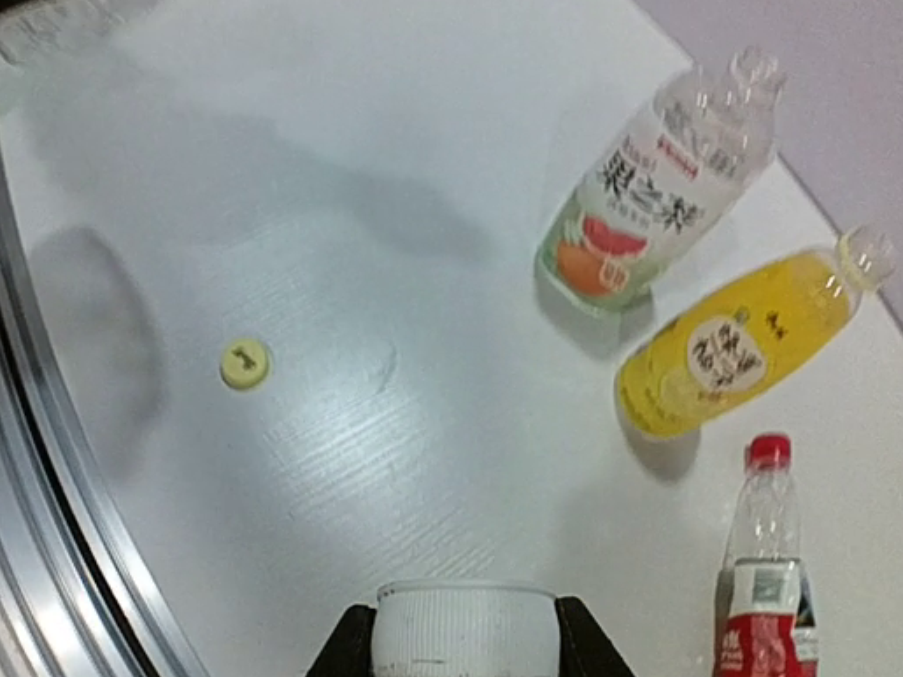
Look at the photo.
Towing the yellow cap seen at (x=244, y=365) and the white bottle cap seen at (x=451, y=637) away from the lens together, is the white bottle cap seen at (x=451, y=637) the trailing one?

yes

Which of the white bottle cap seen at (x=451, y=637) or the yellow bottle seen at (x=747, y=335) would be the wrong answer to 'which is bigger in real life?'

the white bottle cap

Does reaching the white bottle cap seen at (x=451, y=637) with the camera take a longer move than reaching the yellow bottle seen at (x=747, y=335)?

no

Suppose the yellow bottle seen at (x=747, y=335) exactly fills one box and the white bottle cap seen at (x=451, y=637) exactly fills another. Which box holds the yellow bottle seen at (x=747, y=335), the bigger box or the smaller box?

the bigger box

If a robot told to pick up whichever of the yellow cap seen at (x=244, y=365) or the white bottle cap seen at (x=451, y=637) is on the right grabbed the wrong one, which did it grab?

the yellow cap

Suppose the image is rotated 180 degrees. Which of the yellow cap seen at (x=244, y=365) or the white bottle cap seen at (x=451, y=637) would end up nearer the top edge?

the white bottle cap

